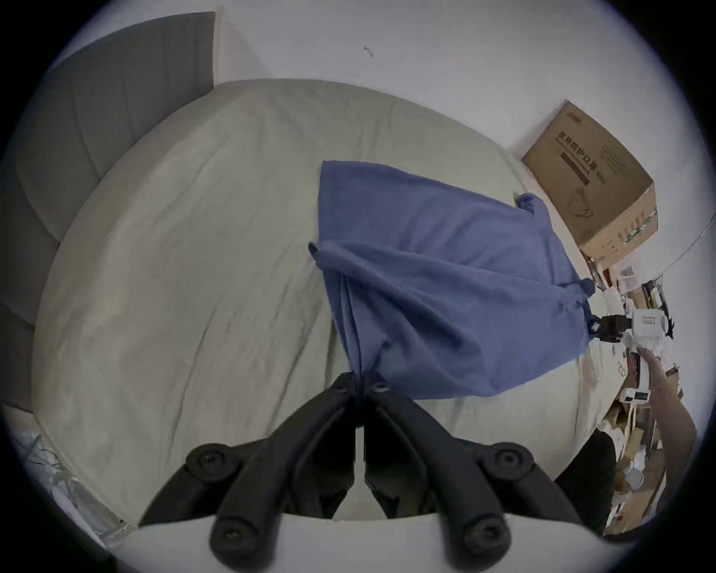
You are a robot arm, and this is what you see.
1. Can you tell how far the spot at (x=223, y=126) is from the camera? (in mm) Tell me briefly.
Roughly 281 mm from the viewpoint.
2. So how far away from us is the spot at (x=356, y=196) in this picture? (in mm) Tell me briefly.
Roughly 257 mm from the viewpoint.
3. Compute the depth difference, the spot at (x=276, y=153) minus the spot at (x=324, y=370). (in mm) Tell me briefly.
The spot at (x=276, y=153) is farther by 103 mm.
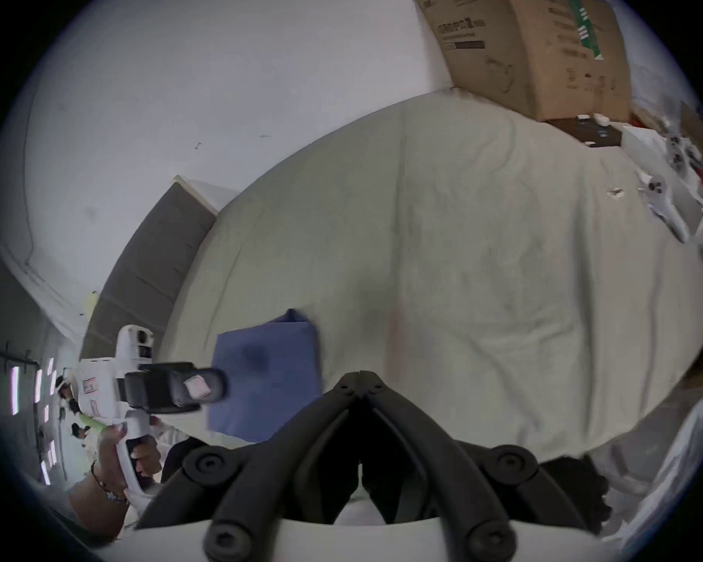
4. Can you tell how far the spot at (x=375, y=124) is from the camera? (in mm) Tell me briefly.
Roughly 666 mm from the viewpoint.
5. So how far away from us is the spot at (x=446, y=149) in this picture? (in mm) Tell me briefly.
Roughly 387 mm from the viewpoint.
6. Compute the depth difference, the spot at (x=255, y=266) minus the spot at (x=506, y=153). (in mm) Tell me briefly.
The spot at (x=255, y=266) is farther by 193 mm.
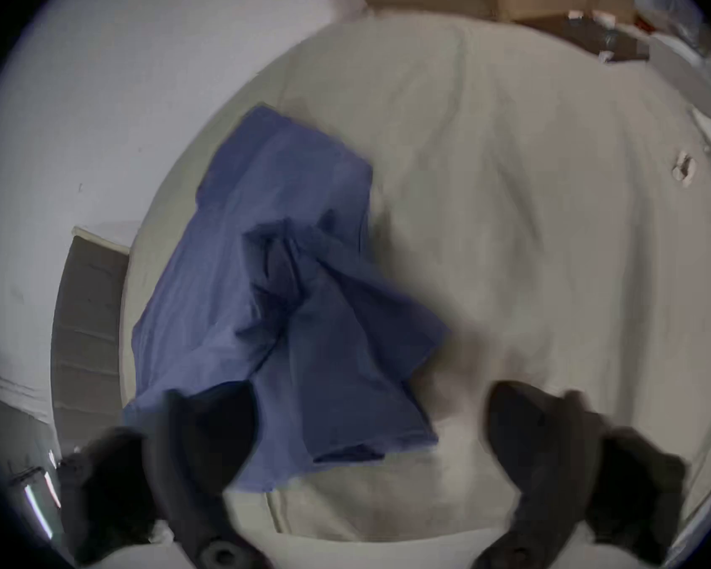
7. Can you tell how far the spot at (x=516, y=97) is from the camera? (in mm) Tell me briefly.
Roughly 118 mm from the viewpoint.
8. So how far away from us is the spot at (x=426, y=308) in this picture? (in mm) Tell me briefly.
Roughly 125 mm from the viewpoint.
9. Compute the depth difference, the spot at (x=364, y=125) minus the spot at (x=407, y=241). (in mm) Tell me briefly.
The spot at (x=364, y=125) is farther by 42 mm.
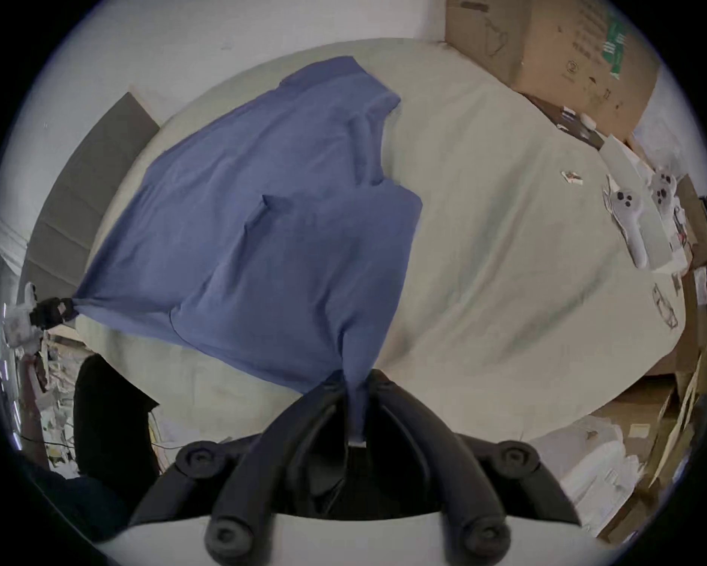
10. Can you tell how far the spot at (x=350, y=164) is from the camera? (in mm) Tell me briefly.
Roughly 198 mm from the viewpoint.
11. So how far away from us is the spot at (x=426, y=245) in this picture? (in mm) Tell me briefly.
Roughly 172 mm from the viewpoint.
